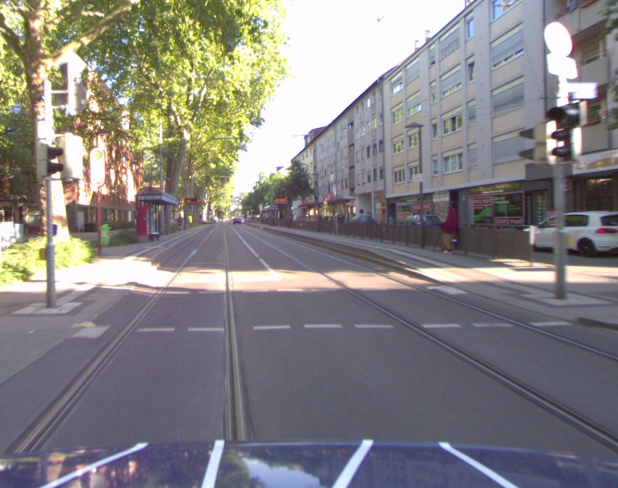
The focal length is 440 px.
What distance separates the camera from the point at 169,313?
7421 millimetres

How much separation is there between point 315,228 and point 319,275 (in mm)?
23935

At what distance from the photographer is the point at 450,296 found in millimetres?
9500

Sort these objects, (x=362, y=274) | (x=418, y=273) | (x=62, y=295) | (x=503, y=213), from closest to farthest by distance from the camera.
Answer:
(x=62, y=295), (x=418, y=273), (x=362, y=274), (x=503, y=213)

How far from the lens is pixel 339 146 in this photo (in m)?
64.4

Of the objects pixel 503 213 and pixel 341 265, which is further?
pixel 503 213

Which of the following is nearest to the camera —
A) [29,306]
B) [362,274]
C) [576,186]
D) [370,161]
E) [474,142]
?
[29,306]

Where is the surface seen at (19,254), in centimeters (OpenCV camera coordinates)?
(-820, 35, 1102)

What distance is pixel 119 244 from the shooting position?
20702mm

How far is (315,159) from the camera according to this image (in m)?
80.0

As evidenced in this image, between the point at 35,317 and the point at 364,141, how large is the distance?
48.9 metres

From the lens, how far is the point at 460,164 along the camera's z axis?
32.9m

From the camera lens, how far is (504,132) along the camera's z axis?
2775cm

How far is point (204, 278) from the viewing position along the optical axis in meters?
11.8

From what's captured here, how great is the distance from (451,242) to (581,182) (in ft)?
37.7

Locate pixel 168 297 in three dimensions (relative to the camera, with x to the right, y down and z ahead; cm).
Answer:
(-305, 114, 898)

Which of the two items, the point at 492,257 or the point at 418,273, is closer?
the point at 418,273

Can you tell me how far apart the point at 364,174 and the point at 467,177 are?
2220 centimetres

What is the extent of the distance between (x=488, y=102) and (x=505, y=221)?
7.33 meters

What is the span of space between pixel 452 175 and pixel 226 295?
27.5 m

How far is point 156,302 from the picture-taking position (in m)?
8.49

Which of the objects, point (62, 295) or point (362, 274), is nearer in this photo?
point (62, 295)

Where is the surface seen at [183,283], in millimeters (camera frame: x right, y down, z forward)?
(-3283, 1019, 10885)
